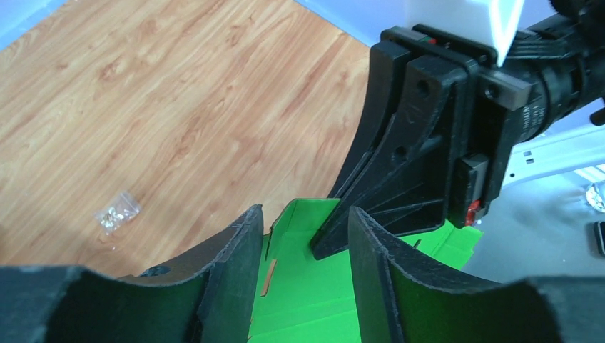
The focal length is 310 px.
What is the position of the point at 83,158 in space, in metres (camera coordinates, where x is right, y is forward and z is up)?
(-0.355, 0.482, 0.024)

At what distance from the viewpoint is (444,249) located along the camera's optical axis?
249mm

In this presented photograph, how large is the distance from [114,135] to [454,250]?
0.52m

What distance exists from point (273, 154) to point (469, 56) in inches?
17.27

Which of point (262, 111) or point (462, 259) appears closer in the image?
point (462, 259)

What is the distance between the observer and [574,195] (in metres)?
0.65

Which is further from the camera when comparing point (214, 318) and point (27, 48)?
point (27, 48)

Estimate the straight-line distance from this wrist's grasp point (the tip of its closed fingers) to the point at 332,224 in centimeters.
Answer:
2.8

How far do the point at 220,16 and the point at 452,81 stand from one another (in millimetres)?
617

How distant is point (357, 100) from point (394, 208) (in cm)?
48.1

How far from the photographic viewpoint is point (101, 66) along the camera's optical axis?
53.5 cm

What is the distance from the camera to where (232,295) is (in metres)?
0.09

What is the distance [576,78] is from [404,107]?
96mm

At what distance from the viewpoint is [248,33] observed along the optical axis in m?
0.62

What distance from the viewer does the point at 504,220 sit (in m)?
0.60

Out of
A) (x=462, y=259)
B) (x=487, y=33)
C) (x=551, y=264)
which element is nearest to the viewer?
(x=487, y=33)

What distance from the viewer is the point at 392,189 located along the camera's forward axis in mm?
169

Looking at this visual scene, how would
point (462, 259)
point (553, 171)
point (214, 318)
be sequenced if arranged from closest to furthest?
1. point (214, 318)
2. point (462, 259)
3. point (553, 171)

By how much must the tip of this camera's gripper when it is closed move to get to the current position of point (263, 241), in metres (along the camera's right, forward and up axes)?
(-0.022, 0.014, -0.018)

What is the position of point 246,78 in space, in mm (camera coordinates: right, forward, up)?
(-117, 584, 182)

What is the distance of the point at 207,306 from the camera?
2.61 inches

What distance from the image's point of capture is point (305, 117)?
0.58 m

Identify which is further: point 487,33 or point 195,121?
point 195,121

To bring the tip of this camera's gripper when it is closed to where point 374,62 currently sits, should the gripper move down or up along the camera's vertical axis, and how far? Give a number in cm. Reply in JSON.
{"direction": "up", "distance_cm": 7.2}

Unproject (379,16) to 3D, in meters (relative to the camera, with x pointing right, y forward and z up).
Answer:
(0.155, 0.664, 0.342)

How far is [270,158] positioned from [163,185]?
181mm

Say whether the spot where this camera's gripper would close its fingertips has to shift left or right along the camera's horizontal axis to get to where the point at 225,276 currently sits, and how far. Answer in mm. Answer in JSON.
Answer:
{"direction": "left", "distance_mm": 20}
